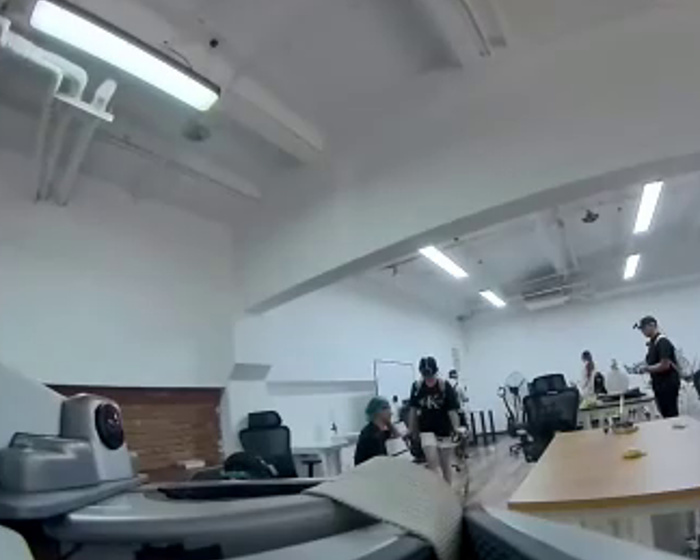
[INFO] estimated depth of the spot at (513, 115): 1.933 meters
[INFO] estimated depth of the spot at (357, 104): 2.828 meters
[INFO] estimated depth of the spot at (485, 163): 1.983 meters
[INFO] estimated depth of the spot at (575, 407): 2.177 meters
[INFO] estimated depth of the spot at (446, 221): 2.071 meters
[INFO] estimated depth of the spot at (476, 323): 5.962 meters
